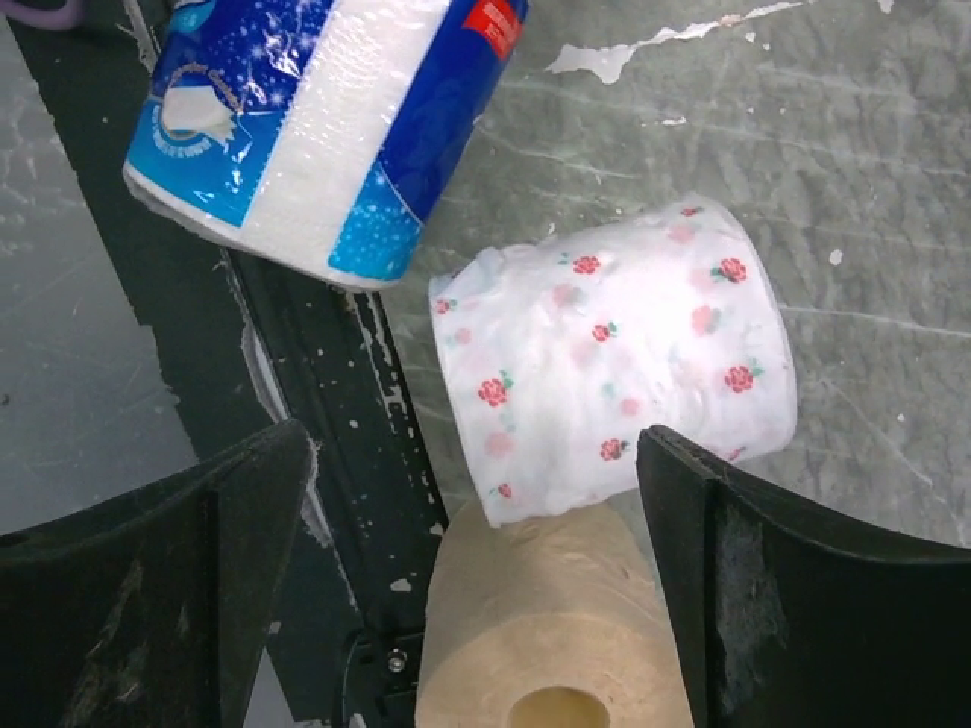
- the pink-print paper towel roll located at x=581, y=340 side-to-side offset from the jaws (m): right 0.031
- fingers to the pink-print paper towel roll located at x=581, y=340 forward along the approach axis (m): 0.051
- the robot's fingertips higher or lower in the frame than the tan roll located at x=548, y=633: higher
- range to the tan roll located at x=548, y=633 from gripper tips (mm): 114
